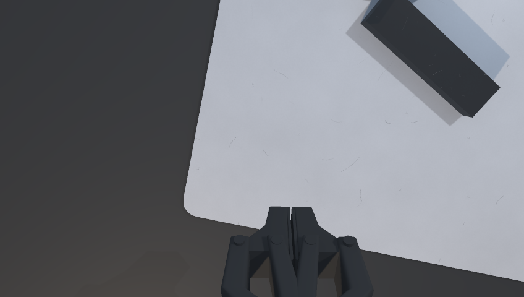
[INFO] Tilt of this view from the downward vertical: 13 degrees
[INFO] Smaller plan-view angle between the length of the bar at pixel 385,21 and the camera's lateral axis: 38 degrees
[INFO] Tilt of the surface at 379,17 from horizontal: 0 degrees
